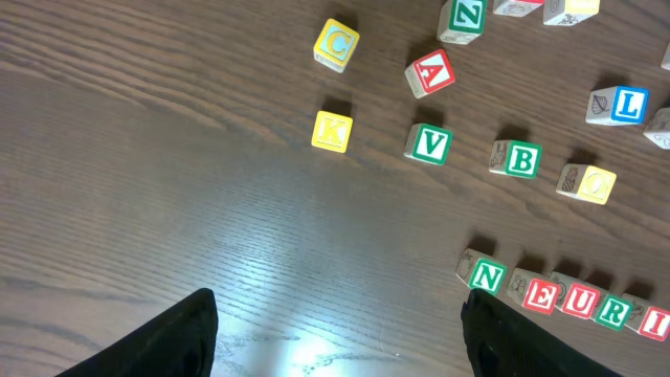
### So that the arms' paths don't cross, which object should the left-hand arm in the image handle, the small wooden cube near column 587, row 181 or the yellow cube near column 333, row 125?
the yellow cube

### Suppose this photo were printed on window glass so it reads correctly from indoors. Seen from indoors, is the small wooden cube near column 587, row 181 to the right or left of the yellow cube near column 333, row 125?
right

